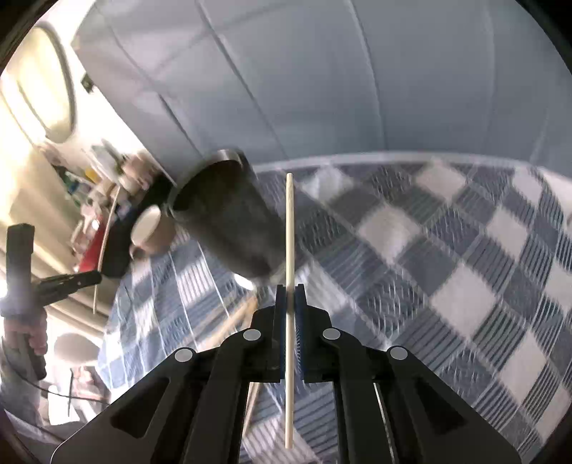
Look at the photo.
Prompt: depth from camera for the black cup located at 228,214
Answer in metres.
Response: The range from the camera to the black cup located at 228,214 is 0.209 m.

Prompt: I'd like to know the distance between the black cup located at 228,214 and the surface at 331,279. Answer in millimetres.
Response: Measured in 3D, the distance from the black cup located at 228,214 to the surface at 331,279 is 158 mm.

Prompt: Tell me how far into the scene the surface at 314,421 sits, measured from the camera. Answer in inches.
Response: In camera coordinates, the surface at 314,421 has a depth of 7.2 in.

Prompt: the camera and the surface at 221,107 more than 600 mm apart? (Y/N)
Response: N

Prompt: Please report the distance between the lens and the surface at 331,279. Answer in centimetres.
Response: The depth of the surface at 331,279 is 28.3 cm.

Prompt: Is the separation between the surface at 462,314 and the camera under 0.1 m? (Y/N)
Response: N

